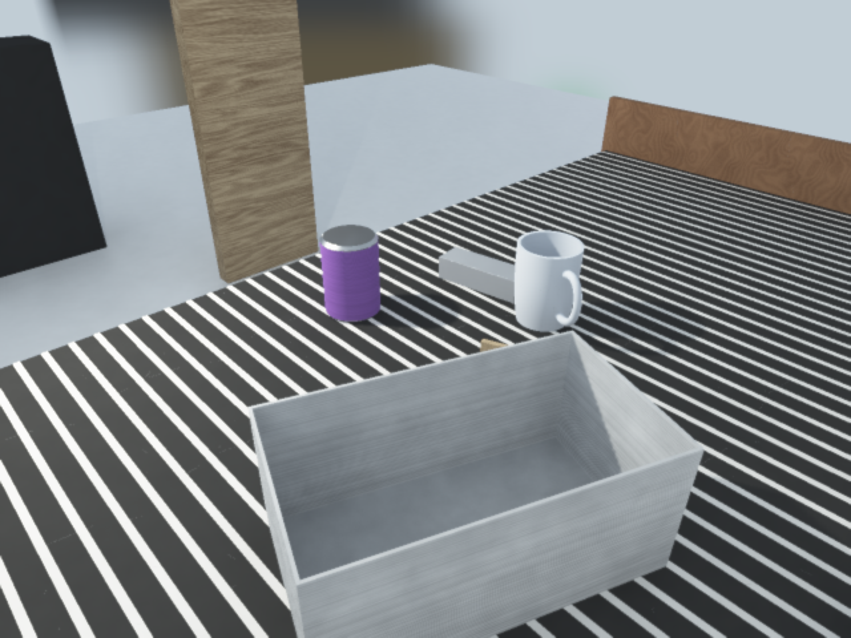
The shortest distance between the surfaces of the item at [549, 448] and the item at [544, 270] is 16.5 centimeters.
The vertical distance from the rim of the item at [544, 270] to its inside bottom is 10.3 centimeters.
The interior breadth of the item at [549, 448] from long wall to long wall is 16.1 centimeters.
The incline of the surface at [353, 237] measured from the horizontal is 0 degrees.
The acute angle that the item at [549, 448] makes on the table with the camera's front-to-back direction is 67 degrees.
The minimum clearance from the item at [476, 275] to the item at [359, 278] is 11.3 centimeters.
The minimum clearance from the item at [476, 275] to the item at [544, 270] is 1.0 centimeters.
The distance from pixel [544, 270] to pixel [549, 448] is 23.1 centimeters.
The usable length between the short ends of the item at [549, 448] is 28.8 centimeters.
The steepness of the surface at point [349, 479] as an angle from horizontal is 90 degrees.
